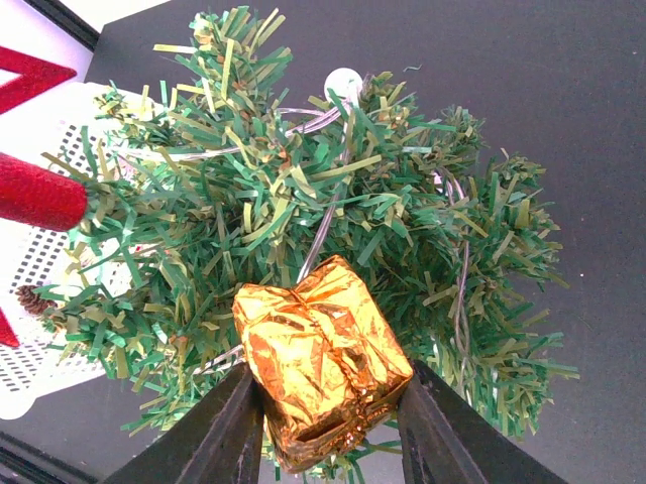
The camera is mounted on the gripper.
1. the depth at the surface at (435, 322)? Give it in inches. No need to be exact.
It's 5 inches away.
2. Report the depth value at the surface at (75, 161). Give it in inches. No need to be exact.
Close to 22 inches.
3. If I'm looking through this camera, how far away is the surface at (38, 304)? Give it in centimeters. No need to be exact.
Estimated at 54 centimeters.
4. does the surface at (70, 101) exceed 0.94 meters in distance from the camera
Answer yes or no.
no
